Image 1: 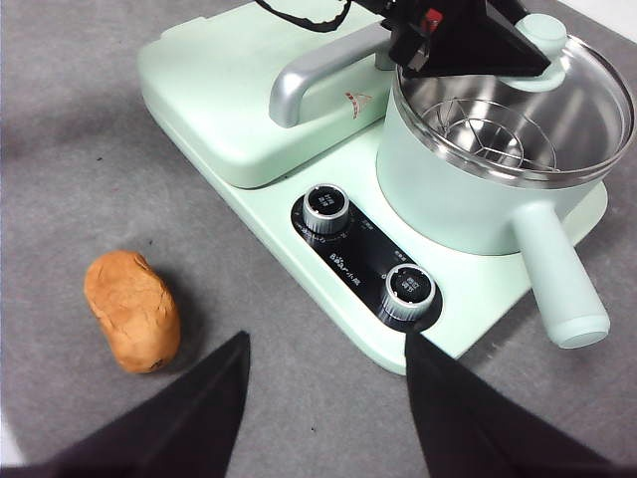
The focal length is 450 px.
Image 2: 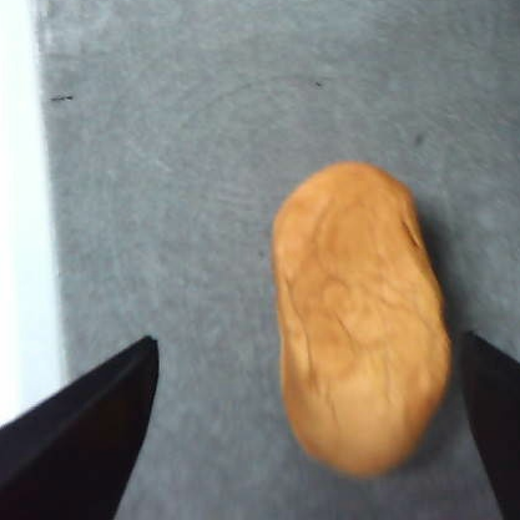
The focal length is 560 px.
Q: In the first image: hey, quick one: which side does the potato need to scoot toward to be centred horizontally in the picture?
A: Right.
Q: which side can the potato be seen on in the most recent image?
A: Right.
